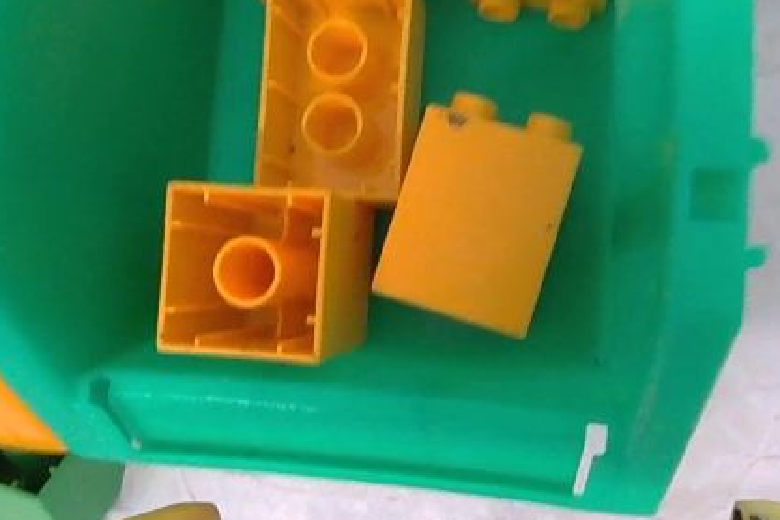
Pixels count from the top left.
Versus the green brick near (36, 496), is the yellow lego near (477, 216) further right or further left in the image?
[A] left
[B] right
B
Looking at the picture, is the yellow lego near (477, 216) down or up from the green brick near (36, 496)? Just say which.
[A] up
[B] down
A
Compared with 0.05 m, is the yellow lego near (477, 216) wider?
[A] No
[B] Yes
A
